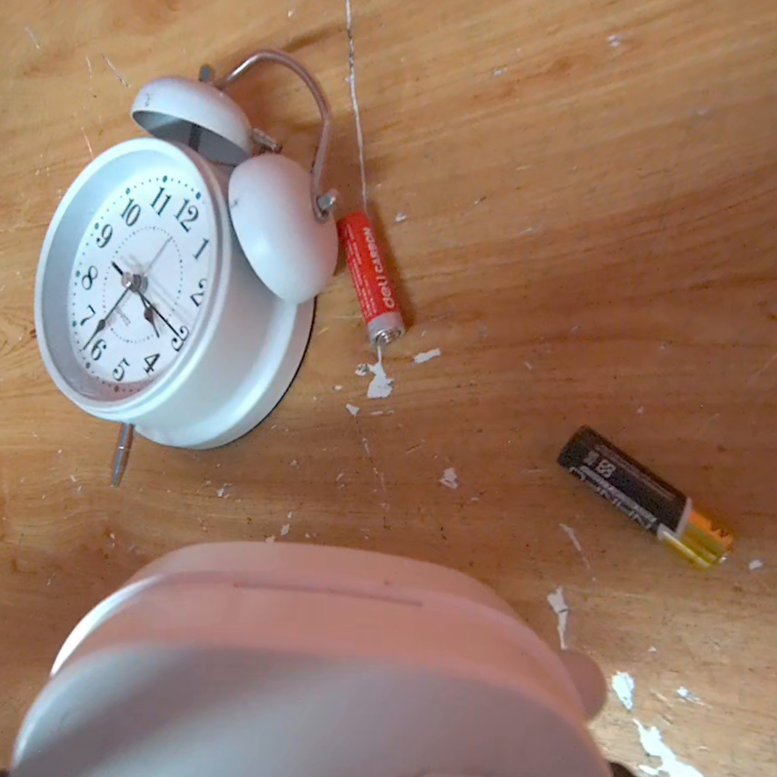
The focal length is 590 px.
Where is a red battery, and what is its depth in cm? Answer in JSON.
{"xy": [370, 279], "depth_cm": 21.9}
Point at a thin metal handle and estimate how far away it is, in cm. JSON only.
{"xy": [259, 55], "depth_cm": 26.8}
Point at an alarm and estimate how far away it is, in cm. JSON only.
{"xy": [189, 253], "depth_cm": 22.5}
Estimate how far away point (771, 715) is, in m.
0.161
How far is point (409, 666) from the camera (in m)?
0.080
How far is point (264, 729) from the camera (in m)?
0.082
